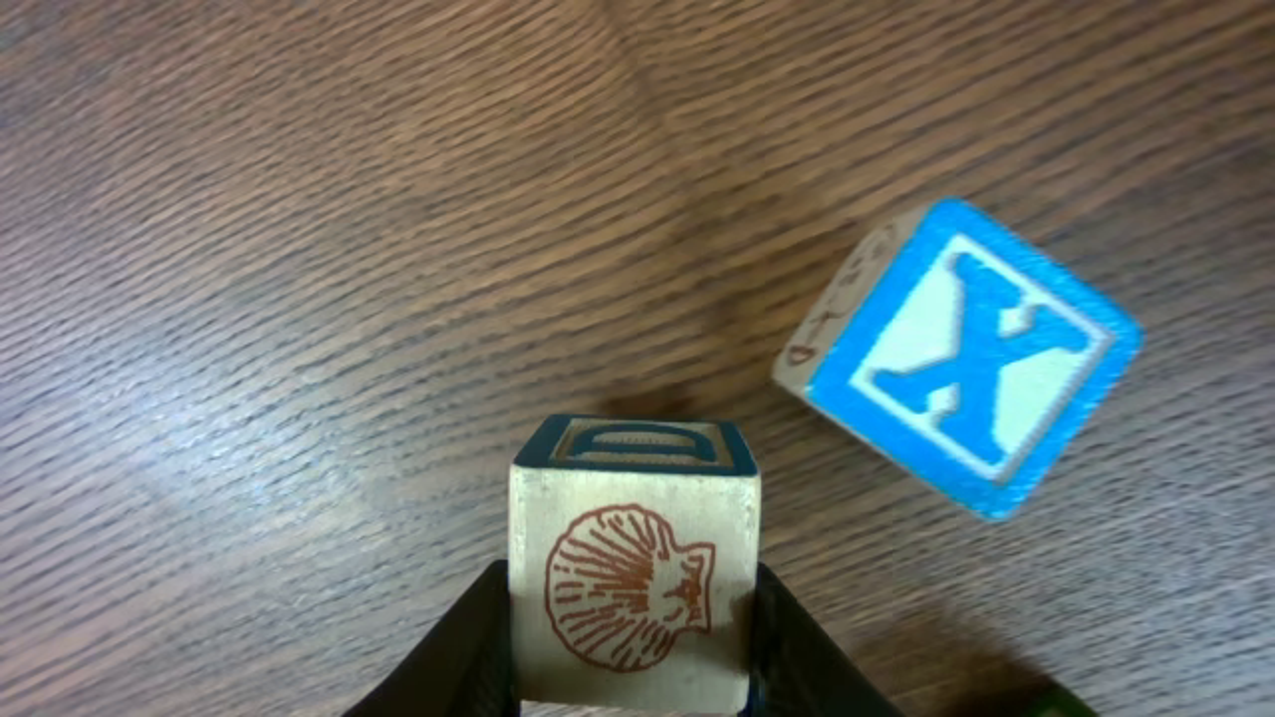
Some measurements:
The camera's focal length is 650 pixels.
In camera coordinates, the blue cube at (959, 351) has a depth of 7.7 cm.
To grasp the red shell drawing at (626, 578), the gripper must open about 1.9 cm.
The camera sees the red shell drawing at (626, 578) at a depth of 7.7 cm.
